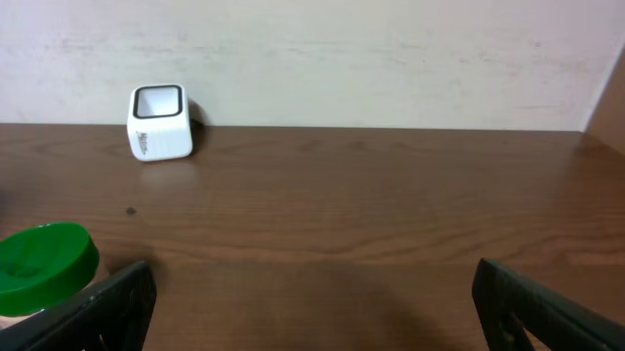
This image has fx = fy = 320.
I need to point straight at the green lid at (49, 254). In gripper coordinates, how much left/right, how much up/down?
6.9in to the left / 2.6in down
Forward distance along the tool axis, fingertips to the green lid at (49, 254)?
roughly 3.8in
